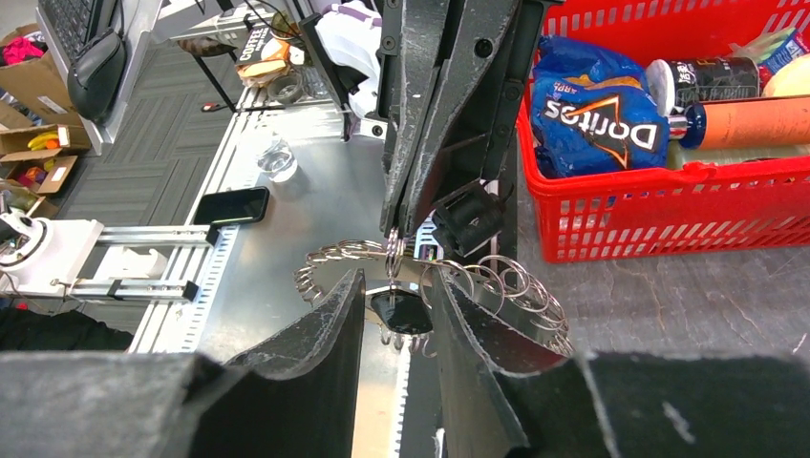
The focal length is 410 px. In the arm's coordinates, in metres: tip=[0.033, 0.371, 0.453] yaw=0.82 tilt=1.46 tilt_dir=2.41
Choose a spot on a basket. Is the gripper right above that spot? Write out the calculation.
Basket: at (653, 212)
Spot straight below the gripper: (471, 429)
Error right in the image ≈ 0.224 m
Error up in the image ≈ 0.188 m
Image right, in the arm's axes = (cos(yaw), sin(yaw)) = (cos(0.82), sin(0.82)) = (0.682, 0.731)
Image up, in the arm's axes = (-sin(yaw), cos(yaw)) = (-0.731, 0.682)
Move = error right · image right + error up · image up = 0.224 · (0.682, 0.731) + 0.188 · (-0.731, 0.682) = (0.015, 0.292) m
New position = tip + move = (0.033, 0.371) + (0.015, 0.292) = (0.048, 0.663) m
Length of the move = √(0.015² + 0.292²) = 0.292 m
Lined up (within 0.02 m)? 0.292 ≥ 0.02, so no
